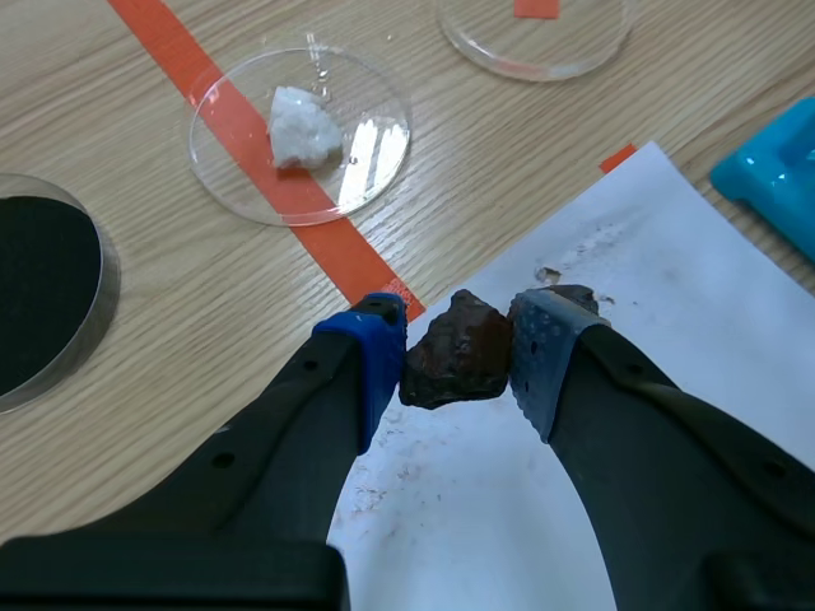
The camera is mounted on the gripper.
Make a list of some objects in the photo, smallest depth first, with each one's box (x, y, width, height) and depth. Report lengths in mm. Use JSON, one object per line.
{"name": "blue plastic object", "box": [312, 293, 96, 161], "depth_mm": 107}
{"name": "white paper sheet", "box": [329, 144, 486, 467], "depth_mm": 157}
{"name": "black powder dish", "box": [0, 174, 118, 238], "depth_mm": 177}
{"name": "blue plastic object", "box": [711, 98, 104, 163], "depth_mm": 184}
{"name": "orange tape strip", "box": [108, 0, 316, 320], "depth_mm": 186}
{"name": "white rock", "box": [269, 87, 74, 82], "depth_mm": 191}
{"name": "clear glass petri dish", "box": [188, 46, 223, 181], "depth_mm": 203}
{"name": "orange tape strip", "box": [600, 144, 38, 30], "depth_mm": 206}
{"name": "clear glass petri dish", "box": [437, 0, 200, 81], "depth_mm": 229}

